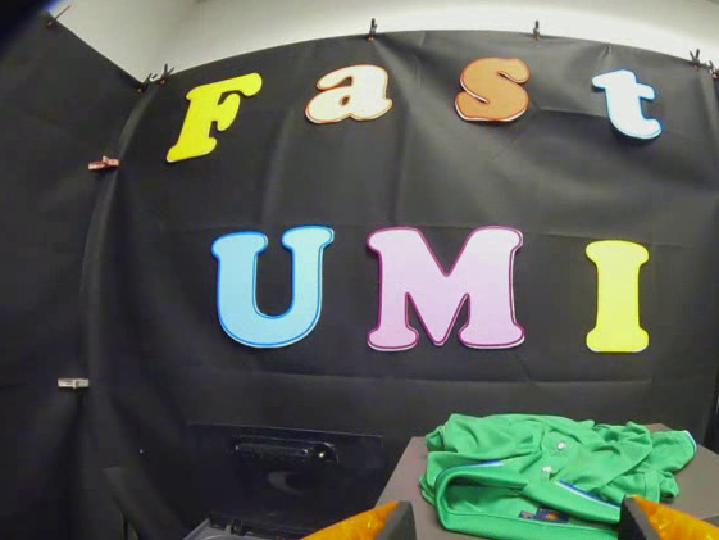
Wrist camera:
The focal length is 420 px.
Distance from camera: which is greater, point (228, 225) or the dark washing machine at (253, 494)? point (228, 225)
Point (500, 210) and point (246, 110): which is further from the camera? point (246, 110)
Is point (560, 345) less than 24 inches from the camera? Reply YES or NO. NO
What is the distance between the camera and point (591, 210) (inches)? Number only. 36.2
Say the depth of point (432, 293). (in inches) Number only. 38.4
